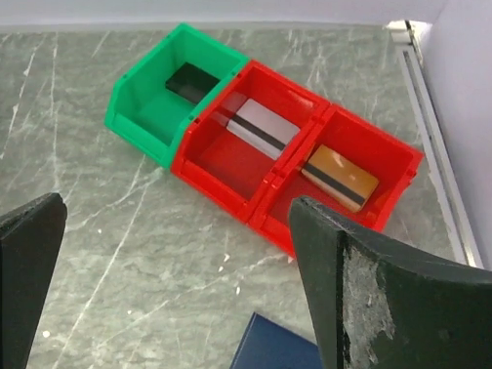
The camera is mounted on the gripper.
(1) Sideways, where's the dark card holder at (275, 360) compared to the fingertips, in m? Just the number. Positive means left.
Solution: -0.092
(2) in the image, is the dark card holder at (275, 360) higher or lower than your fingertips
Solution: lower
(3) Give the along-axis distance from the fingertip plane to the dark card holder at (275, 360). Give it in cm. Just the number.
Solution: 0.6
